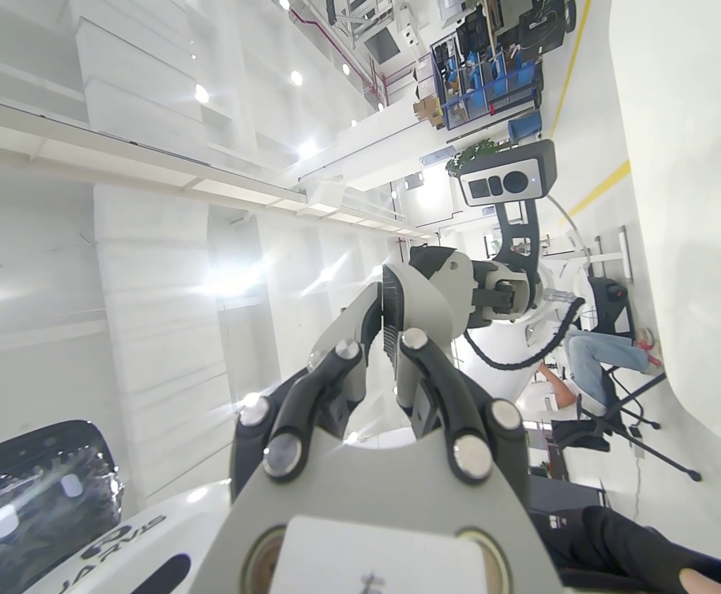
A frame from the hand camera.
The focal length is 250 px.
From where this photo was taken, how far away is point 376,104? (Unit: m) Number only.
6.61
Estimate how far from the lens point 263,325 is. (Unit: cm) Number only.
499
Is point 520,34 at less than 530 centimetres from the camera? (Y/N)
Y.
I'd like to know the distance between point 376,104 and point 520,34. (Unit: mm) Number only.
4450
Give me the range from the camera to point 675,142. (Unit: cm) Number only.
28
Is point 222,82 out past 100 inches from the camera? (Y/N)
Y.
